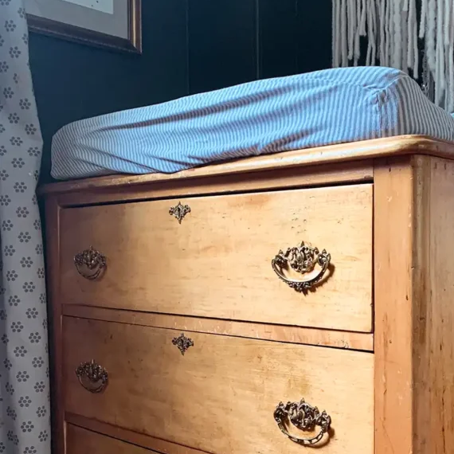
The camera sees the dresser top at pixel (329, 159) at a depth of 172 cm.
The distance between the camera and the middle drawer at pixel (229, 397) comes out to 196 cm.
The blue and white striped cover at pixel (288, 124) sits 178 cm from the camera.
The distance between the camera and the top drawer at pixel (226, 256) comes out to 193 cm.
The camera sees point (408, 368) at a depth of 167 cm.
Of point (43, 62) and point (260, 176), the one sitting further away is point (43, 62).
